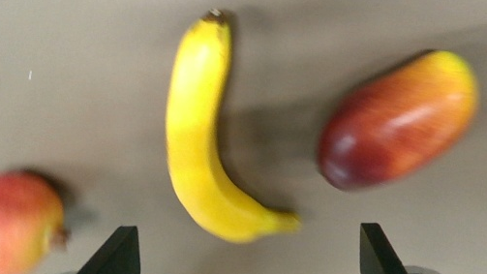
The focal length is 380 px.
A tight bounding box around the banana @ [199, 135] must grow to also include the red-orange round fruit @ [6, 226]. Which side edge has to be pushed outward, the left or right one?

left

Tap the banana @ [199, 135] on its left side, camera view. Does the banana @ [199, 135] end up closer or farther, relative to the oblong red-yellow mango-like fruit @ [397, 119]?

closer

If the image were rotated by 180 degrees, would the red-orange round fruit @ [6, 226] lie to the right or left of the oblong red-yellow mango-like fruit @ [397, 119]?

right

